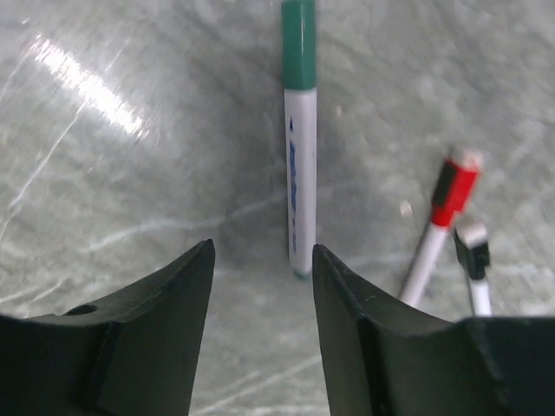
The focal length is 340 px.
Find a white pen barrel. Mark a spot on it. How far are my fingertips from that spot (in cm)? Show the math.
Where the fingertips would meet: at (262, 250), depth ≈ 14.9 cm
White pen barrel: at (299, 101), depth ≈ 13.1 cm
Forward = object depth - fingertip depth = 13.1 - 14.9 = -1.8 cm
Right of the fingertips ≈ 1.5 cm
Down from the fingertips ≈ -6.0 cm
Straight-line distance = sqrt(forward^2 + right^2 + down^2) = sqrt((-1.8)^2 + 1.5^2 + (-6.0)^2) = 6.4 cm
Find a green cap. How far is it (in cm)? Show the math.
Location: (297, 12)
Opposite edges: (283, 45), (315, 44)
Apparent size = sqrt((315 - 283)^2 + (45 - 44)^2) = 32 px
Physical size ≈ 1.2 cm
Depth = focal length * physical size / apparent size = 340 * 1.2 / 32 = 12.8 cm
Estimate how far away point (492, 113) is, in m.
0.15
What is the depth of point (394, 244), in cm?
18.2
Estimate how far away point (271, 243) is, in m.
0.17
